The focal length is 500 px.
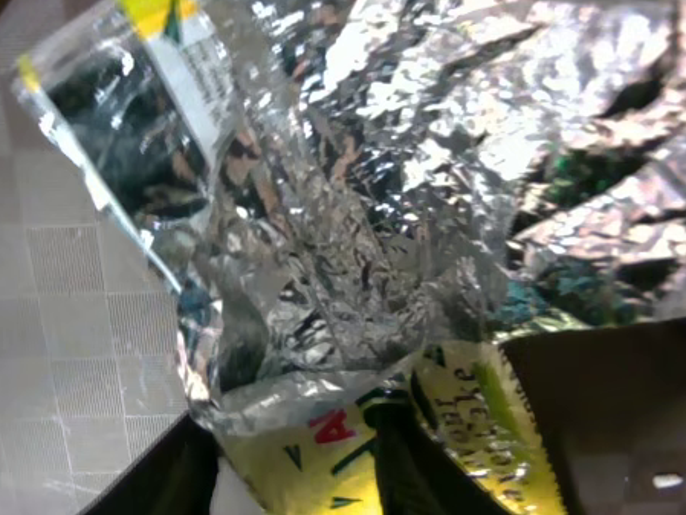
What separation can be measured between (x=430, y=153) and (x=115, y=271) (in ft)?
0.19

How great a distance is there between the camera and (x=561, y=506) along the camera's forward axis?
0.336 ft

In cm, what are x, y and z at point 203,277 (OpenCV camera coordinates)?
(-2.1, 0.3, 7.2)

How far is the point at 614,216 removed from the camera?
0.08 m

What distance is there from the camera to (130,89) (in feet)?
0.22

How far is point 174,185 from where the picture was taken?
2.74 inches

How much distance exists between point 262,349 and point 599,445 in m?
0.08

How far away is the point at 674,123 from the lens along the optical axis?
0.07m

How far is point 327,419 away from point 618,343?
2.34 inches

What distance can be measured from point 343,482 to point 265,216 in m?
0.05

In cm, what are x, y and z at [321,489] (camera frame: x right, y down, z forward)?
(-0.4, 4.0, 8.5)

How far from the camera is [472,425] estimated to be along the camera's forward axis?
3.44 inches

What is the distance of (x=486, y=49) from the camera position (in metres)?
0.07

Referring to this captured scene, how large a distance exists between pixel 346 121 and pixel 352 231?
0.61 inches

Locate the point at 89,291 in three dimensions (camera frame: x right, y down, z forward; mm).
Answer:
(-46, 6, 86)

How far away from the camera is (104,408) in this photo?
0.09m

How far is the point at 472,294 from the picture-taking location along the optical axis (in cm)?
7.7
